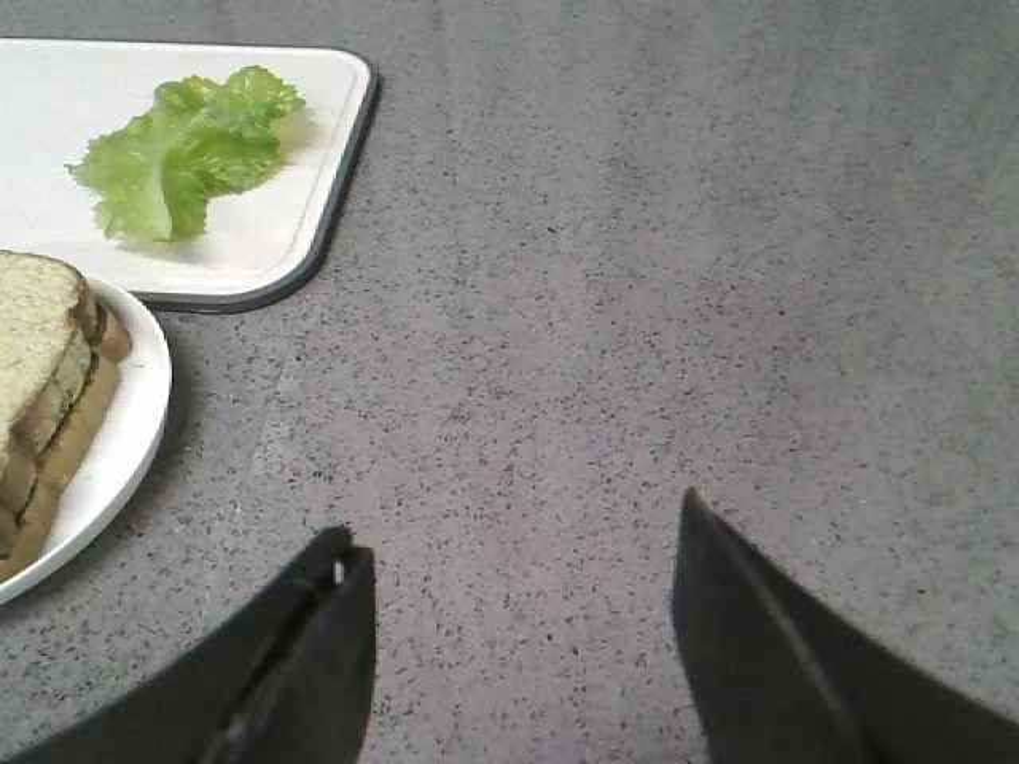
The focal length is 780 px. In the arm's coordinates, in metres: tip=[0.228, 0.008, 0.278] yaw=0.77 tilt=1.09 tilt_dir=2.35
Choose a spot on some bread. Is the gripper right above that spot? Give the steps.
Bread: pixel (66, 343)
Going straight down, the gripper lands: below the picture
Gap right in the picture ≈ -0.186 m
Gap up in the picture ≈ 0.168 m
Picture right, in the arm's axes = (cos(yaw), sin(yaw)) = (cos(0.77), sin(0.77)) = (0.718, 0.696)
Picture up, in the arm's axes = (-sin(yaw), cos(yaw)) = (-0.696, 0.718)
Move = gap right × picture right + gap up × picture up = -0.186 × (0.718, 0.696) + 0.168 × (-0.696, 0.718) = (-0.250, -0.009) m
New position = tip + move = (0.228, 0.008) + (-0.250, -0.009) = (-0.022, -0.001) m
Length of the move = √((-0.250)² + (-0.009)²) = 0.250 m
Lined up (within 0.02 m)? 0.250 ≥ 0.02, so no
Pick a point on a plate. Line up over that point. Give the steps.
Plate: pixel (124, 444)
Going straight down, the gripper lands: below the picture
Gap right in the picture ≈ -0.168 m
Gap up in the picture ≈ 0.142 m
Picture right, in the arm's axes = (cos(yaw), sin(yaw)) = (cos(0.77), sin(0.77)) = (0.718, 0.696)
Picture up, in the arm's axes = (-sin(yaw), cos(yaw)) = (-0.696, 0.718)
Move = gap right × picture right + gap up × picture up = -0.168 × (0.718, 0.696) + 0.142 × (-0.696, 0.718) = (-0.219, -0.015) m
New position = tip + move = (0.228, 0.008) + (-0.219, -0.015) = (0.009, -0.007) m
Length of the move = √((-0.219)² + (-0.015)²) = 0.220 m
Lined up to begin with (within 0.02 m)? 0.220 ≥ 0.02, so no
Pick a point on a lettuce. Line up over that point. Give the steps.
Lettuce: pixel (203, 144)
Going straight down, the gripper lands: below the picture
Gap right in the picture ≈ -0.175 m
Gap up in the picture ≈ 0.330 m
Picture right, in the arm's axes = (cos(yaw), sin(yaw)) = (cos(0.77), sin(0.77)) = (0.718, 0.696)
Picture up, in the arm's axes = (-sin(yaw), cos(yaw)) = (-0.696, 0.718)
Move = gap right × picture right + gap up × picture up = -0.175 × (0.718, 0.696) + 0.330 × (-0.696, 0.718) = (-0.355, 0.115) m
New position = tip + move = (0.228, 0.008) + (-0.355, 0.115) = (-0.127, 0.123) m
Length of the move = √((-0.355)² + 0.115²) = 0.373 m
Lined up to begin with (within 0.02 m)? 0.373 ≥ 0.02, so no
